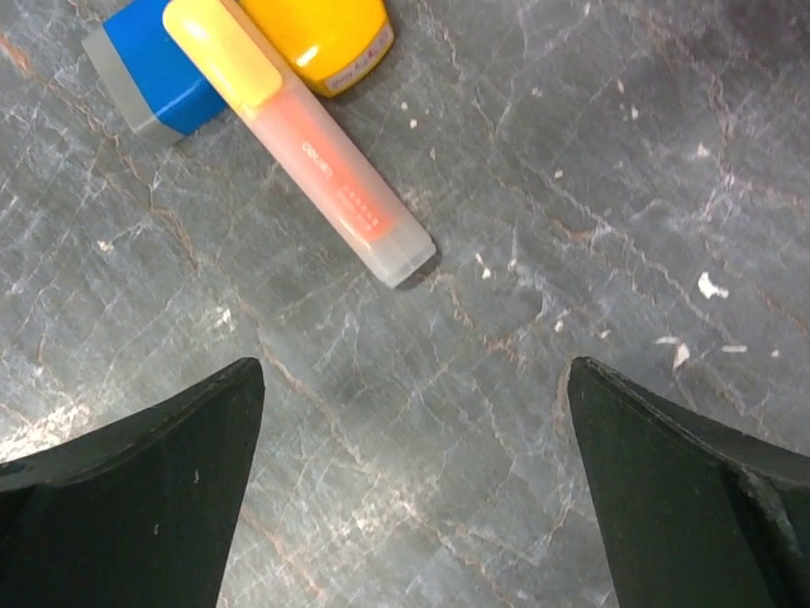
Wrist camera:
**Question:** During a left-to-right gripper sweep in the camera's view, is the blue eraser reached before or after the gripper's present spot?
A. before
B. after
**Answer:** A.

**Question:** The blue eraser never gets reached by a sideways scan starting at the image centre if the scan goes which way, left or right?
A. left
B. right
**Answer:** B.

